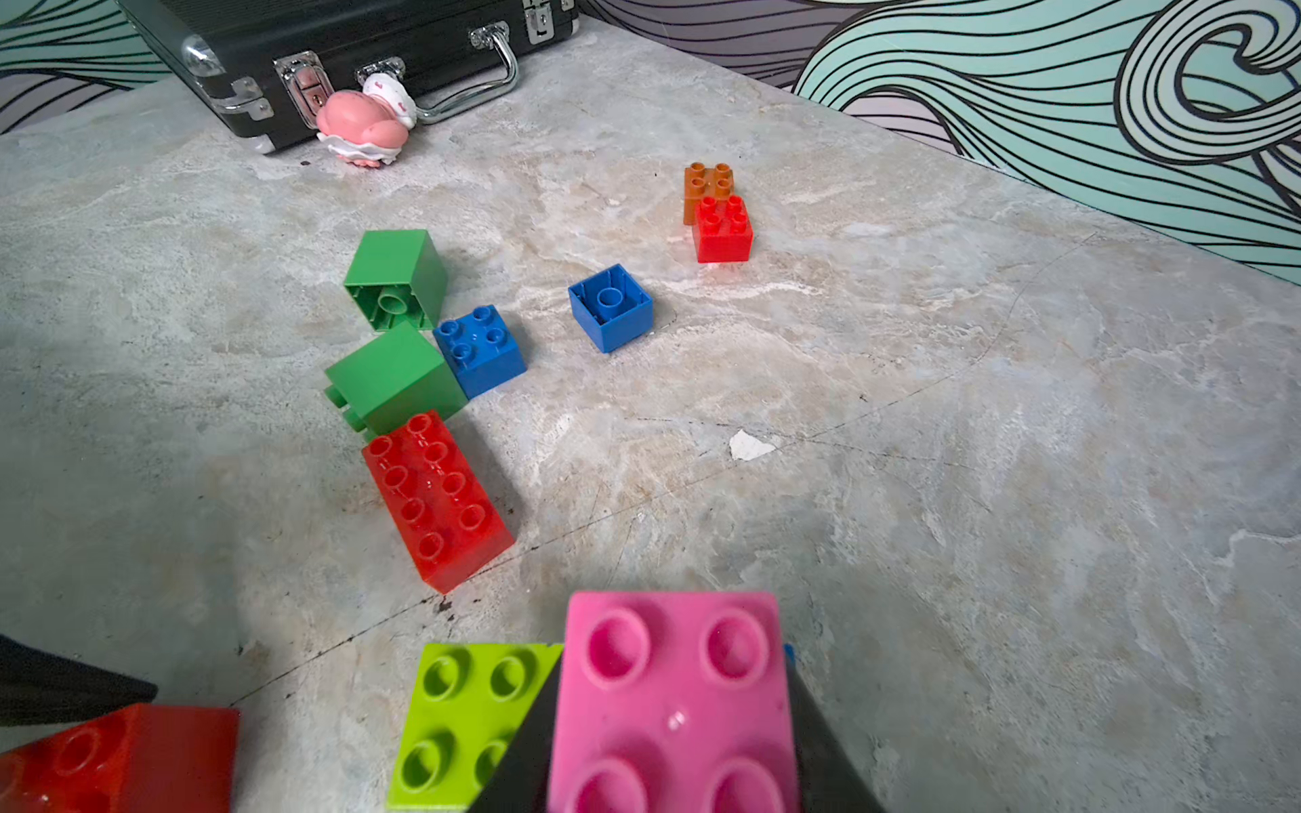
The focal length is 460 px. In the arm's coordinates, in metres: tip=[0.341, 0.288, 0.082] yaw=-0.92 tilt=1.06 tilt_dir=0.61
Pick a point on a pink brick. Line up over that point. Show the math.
Pink brick: at (673, 697)
Where the gripper would land: (665, 662)
Error right in the picture: about -0.001 m
Error up in the picture: about -0.008 m
Picture right, in the arm's axes = (cos(yaw), sin(yaw)) = (cos(-0.92), sin(-0.92)) = (0.606, -0.796)
Picture up, in the arm's axes = (-sin(yaw), cos(yaw)) = (0.796, 0.606)
Move = error right * picture right + error up * picture up = -0.001 * (0.606, -0.796) + (-0.008) * (0.796, 0.606) = (-0.007, -0.004) m
Target = tip + move = (0.341, 0.288) + (-0.007, -0.004) = (0.334, 0.284) m
Distance to move = sqrt((-0.007)^2 + (-0.004)^2) = 0.008 m
Lined up already (within 0.02 m)? 0.008 < 0.02, so yes
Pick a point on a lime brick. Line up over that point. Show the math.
Lime brick: at (461, 719)
Where the gripper would land: (665, 662)
Error right in the picture: about -0.047 m
Error up in the picture: about -0.009 m
Picture right, in the arm's axes = (cos(yaw), sin(yaw)) = (cos(-0.92), sin(-0.92)) = (0.606, -0.796)
Picture up, in the arm's axes = (-sin(yaw), cos(yaw)) = (0.796, 0.606)
Move = error right * picture right + error up * picture up = -0.047 * (0.606, -0.796) + (-0.009) * (0.796, 0.606) = (-0.036, 0.032) m
Target = tip + move = (0.341, 0.288) + (-0.036, 0.032) = (0.305, 0.320) m
Distance to move = sqrt((-0.036)^2 + 0.032^2) = 0.048 m
Lined up already (within 0.02 m)? 0.048 >= 0.02, so no
